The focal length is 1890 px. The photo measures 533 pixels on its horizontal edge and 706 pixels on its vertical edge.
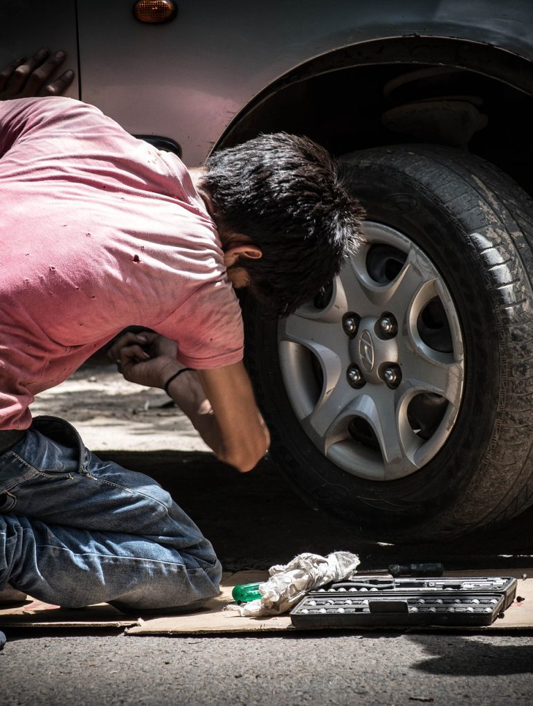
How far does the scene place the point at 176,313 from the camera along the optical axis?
379cm

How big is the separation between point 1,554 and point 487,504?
138 cm

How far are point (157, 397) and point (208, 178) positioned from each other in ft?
29.1

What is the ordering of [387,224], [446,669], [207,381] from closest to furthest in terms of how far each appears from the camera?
[446,669] < [207,381] < [387,224]

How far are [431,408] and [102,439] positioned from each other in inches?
192

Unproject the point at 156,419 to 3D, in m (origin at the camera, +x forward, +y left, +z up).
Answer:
(11.45, 0.67, -0.41)

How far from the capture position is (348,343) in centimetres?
534

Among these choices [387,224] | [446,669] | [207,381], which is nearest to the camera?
[446,669]

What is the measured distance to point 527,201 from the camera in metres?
4.92

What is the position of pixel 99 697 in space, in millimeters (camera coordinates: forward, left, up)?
(3281, 291, -599)

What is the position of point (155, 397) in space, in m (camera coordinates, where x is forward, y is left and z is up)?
(12.99, 0.77, -0.31)

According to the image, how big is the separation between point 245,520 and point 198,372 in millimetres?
2126

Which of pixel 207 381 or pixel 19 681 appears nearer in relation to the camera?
pixel 19 681

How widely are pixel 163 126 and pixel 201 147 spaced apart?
5.0 inches

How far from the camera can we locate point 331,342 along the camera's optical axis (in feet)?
17.8

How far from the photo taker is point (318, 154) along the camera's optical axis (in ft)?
14.0

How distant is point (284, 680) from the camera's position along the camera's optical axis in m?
3.38

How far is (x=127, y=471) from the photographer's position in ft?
14.3

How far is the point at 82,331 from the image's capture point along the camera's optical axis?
3748mm

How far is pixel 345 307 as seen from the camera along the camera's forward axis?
5363 mm

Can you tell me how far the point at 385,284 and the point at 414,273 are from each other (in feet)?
0.61

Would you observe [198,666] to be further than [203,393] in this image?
No

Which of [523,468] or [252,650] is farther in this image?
[523,468]
